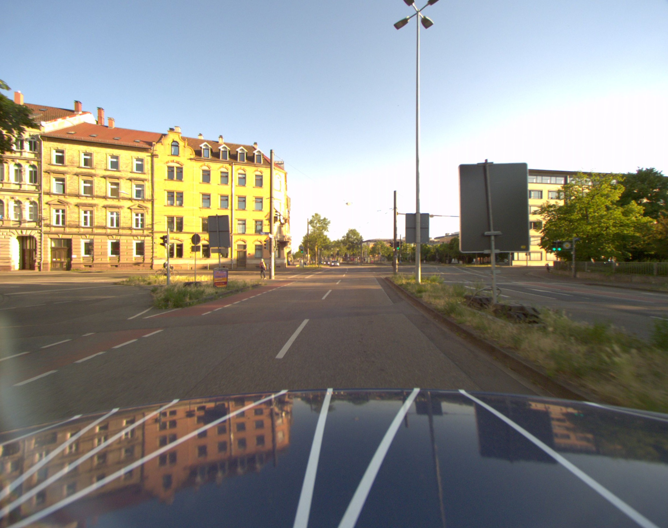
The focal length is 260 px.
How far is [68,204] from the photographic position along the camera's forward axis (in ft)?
98.3

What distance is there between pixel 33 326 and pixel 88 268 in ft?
104

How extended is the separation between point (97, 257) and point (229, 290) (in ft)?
99.4

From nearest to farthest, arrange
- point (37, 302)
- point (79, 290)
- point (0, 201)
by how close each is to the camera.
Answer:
point (37, 302)
point (79, 290)
point (0, 201)

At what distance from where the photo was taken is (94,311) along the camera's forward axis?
911 cm

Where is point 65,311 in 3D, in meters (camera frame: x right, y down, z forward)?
(-9.79, 1.73, 9.20)

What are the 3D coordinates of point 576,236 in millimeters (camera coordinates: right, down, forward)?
(23668, -2660, 25433)

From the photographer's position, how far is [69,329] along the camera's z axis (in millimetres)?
6709

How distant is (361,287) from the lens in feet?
49.7

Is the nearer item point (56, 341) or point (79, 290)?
point (56, 341)

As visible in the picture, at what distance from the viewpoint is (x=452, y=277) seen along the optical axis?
23.5 metres

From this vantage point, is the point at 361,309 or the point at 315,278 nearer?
the point at 361,309

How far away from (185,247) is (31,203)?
16623 millimetres

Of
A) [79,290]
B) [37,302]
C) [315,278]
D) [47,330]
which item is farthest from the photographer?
[315,278]

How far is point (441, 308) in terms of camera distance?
7550 millimetres

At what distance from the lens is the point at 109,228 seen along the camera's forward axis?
31.3 m

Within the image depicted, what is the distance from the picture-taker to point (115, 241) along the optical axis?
104 feet

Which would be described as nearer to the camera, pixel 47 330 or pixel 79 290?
pixel 47 330

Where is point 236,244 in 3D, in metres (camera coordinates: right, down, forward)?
(-13.94, -2.79, 36.27)

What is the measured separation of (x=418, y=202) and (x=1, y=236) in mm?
44324

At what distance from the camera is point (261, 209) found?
37.7 metres

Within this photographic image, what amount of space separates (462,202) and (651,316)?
24.7 feet

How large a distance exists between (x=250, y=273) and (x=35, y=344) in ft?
77.3
